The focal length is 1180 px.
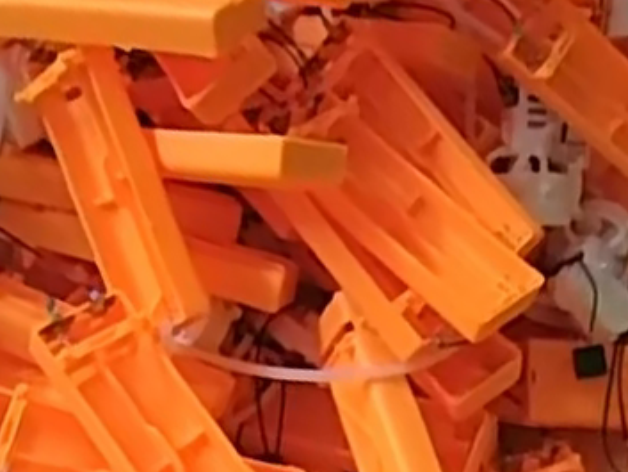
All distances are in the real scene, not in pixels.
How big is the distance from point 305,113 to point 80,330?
0.372ft

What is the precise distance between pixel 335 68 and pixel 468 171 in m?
0.07

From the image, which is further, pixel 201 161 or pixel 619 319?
pixel 619 319

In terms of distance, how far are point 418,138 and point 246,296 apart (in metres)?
0.09

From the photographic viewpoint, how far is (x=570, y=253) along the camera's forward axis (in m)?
0.47

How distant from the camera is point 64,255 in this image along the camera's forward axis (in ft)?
1.44

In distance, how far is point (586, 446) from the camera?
44.7 centimetres

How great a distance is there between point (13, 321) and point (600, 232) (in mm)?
230

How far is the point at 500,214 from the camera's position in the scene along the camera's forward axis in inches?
16.07

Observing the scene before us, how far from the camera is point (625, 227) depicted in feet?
1.57

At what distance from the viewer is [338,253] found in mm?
408

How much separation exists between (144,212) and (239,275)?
0.163 ft

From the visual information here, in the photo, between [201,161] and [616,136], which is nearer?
[201,161]

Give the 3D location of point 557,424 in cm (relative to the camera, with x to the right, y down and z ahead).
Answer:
(9.3, 7.2, 44.3)

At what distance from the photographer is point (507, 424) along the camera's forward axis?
0.46 metres

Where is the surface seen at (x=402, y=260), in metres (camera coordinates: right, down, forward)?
(0.030, 0.008, 0.393)

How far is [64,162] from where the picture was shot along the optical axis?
424 millimetres

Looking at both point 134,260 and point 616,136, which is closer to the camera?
point 134,260

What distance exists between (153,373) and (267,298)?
0.06 metres

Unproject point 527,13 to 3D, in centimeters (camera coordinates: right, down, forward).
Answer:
(8.1, -8.4, 44.5)

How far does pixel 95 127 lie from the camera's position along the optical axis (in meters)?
0.41
